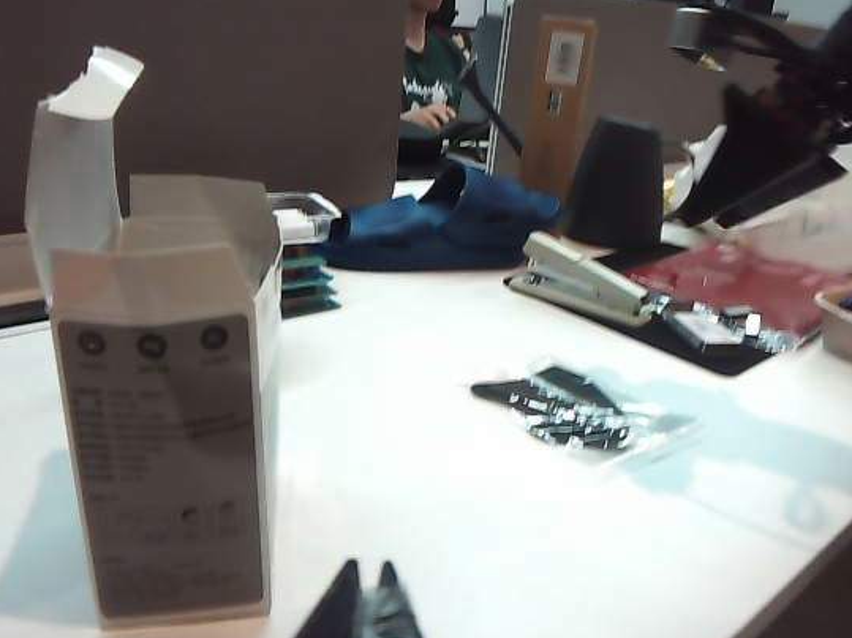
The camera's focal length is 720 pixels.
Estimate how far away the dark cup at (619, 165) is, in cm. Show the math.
Actual span ~ 17.3 cm
Opposite edges: (608, 245), (626, 120)
Span in pixels = sqrt((626 - 608)**2 + (245 - 120)**2) = 126 px
Depth = focal length * actual span / span in pixels = 720 * 17.3 / 126 = 98.9 cm
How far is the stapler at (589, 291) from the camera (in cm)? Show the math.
Actual span ~ 14.4 cm
Opposite edges: (530, 261), (647, 321)
Span in pixels = sqrt((647 - 530)**2 + (321 - 261)**2) = 131 px
Depth = focal length * actual span / span in pixels = 720 * 14.4 / 131 = 79.1 cm
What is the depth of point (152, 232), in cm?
39.3
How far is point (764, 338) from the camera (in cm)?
73.4
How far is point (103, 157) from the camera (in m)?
0.29
